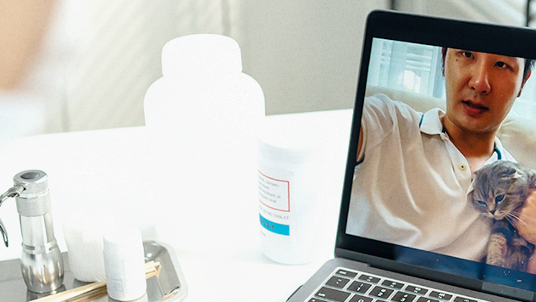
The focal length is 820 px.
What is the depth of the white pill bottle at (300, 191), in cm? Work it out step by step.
Edges: (300, 120), (286, 264)
Actual size ≈ 14.6 cm
Size in pixels = sqrt((300 - 286)^2 + (264 - 120)^2) = 145 px
Depth = focal length * actual size / size in pixels = 820 * 14.6 / 145 = 82.6 cm
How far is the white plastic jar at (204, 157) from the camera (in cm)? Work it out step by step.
Edges: (204, 34), (204, 253)
Actual size ≈ 23.3 cm
Size in pixels = 253 - 34 = 219 px
Depth = focal length * actual size / size in pixels = 820 * 23.3 / 219 = 87.2 cm
